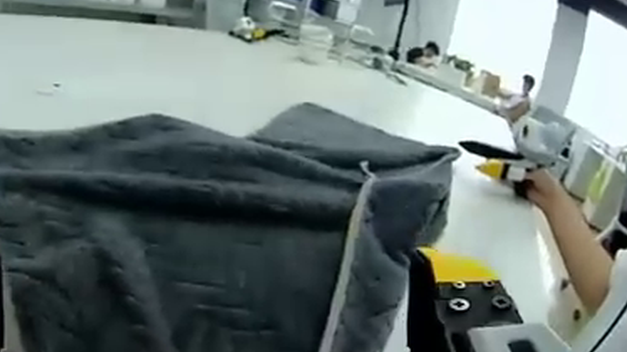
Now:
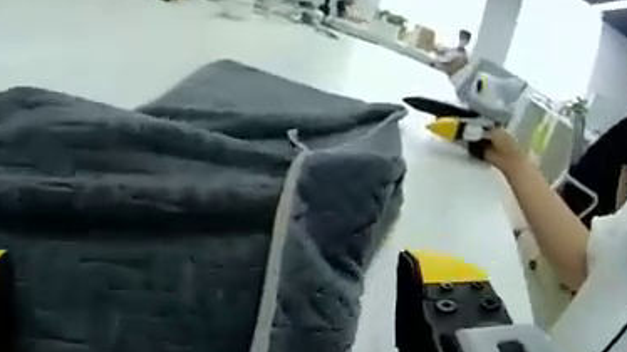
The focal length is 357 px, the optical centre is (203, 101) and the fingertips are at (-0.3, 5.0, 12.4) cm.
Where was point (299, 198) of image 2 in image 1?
[368, 208]
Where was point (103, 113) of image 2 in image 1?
[222, 138]
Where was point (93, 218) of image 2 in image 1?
[224, 211]
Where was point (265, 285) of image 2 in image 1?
[342, 264]
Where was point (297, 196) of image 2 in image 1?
[366, 207]
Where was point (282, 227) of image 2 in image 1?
[355, 227]
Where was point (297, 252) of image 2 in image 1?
[365, 244]
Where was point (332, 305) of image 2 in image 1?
[389, 280]
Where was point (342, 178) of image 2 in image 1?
[400, 197]
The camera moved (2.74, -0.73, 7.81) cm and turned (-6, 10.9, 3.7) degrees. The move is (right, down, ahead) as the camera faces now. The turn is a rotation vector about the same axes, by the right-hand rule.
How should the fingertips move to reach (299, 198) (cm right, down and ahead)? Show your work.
In image 1: (368, 208)
Lens distortion: too large to triangulate
Estimated depth ≈ 20.4 cm
Right of the camera ≈ 5.8 cm
Down from the camera ≈ 5.8 cm
Offset = (right, down, depth) - fingertips = (5.8, 5.8, 20.4) - (-0.3, 5.0, 12.4) = (6.1, 0.8, 8.0) cm
If I closed now, would that point be between the fingertips? no
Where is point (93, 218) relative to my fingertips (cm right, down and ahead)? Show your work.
In image 1: (224, 211)
Lens distortion: too large to triangulate
Estimated depth ≈ 16.2 cm
Right of the camera ≈ -5.4 cm
Down from the camera ≈ 5.7 cm
Offset = (right, down, depth) - fingertips = (-5.4, 5.7, 16.2) - (-0.3, 5.0, 12.4) = (-5.1, 0.7, 3.8) cm
If I closed now, would that point be between the fingertips? no
